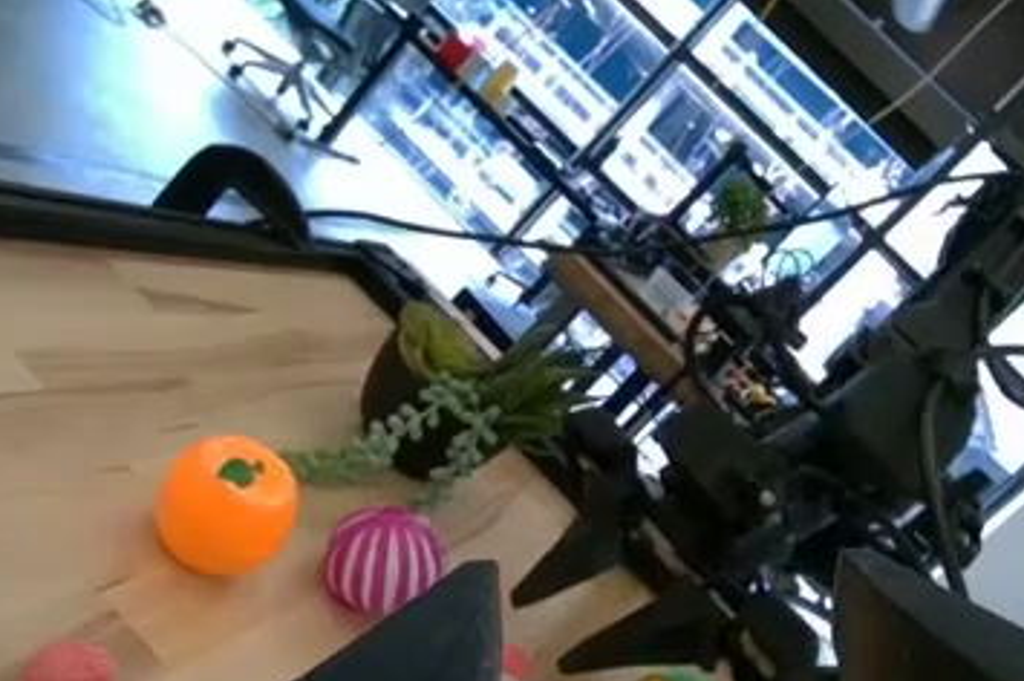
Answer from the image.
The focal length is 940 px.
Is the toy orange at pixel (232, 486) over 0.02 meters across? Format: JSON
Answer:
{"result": true}
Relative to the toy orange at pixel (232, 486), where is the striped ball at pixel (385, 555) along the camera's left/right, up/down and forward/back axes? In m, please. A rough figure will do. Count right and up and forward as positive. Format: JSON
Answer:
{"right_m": 0.05, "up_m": -0.03, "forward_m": 0.06}
